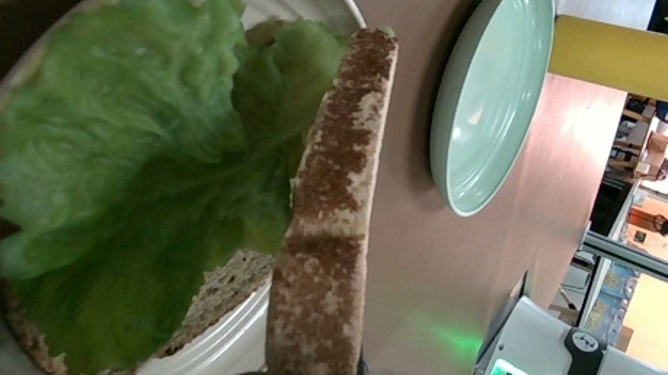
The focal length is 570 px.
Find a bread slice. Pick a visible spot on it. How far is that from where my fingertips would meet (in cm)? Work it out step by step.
Where the fingertips would meet: at (324, 348), depth ≈ 16.4 cm
Bread slice: at (320, 263), depth ≈ 11.8 cm
Forward = object depth - fingertip depth = 11.8 - 16.4 = -4.6 cm
Right of the fingertips ≈ 0.2 cm
Down from the fingertips ≈ -3.5 cm
Distance = √(forward² + right² + down²) = √((-4.6)² + 0.2² + (-3.5)²) = 5.8 cm
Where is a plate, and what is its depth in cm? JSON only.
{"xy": [498, 60], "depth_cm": 47.7}
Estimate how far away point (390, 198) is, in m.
0.396
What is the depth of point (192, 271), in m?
0.172
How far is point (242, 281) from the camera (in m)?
0.243
